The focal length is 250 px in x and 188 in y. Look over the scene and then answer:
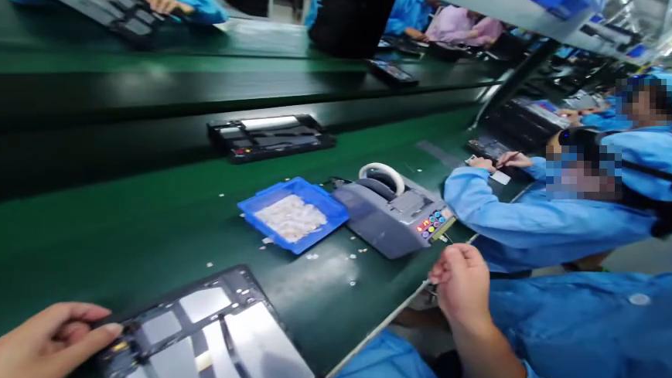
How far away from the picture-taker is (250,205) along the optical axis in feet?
1.42

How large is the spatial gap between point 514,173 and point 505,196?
136mm

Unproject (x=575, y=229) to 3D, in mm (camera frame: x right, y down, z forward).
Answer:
(495, 112, 427)

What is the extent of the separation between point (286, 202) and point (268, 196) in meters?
0.05

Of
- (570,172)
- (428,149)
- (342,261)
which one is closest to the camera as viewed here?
(342,261)

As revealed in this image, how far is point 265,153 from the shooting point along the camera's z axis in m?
0.56

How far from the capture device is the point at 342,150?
660 millimetres

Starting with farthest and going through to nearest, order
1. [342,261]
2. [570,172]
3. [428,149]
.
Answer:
1. [428,149]
2. [570,172]
3. [342,261]

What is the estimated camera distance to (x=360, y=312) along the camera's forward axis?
383 mm

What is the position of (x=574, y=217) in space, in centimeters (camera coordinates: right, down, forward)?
(49.8, 8.0, 43.2)

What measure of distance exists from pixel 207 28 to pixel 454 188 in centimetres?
114.2

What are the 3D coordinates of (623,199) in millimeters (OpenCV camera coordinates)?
(627, 31, 432)

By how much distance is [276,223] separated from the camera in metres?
0.45

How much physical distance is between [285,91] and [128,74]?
48.5cm

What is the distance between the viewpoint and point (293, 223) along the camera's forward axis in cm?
45.9

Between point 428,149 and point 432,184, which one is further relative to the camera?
point 428,149

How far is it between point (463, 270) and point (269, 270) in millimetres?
290

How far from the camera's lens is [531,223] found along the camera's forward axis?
1.495 feet

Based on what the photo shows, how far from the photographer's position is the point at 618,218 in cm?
42.8

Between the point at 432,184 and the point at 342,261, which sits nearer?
the point at 342,261

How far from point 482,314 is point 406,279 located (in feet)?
0.52

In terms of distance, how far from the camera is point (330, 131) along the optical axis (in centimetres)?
66.1
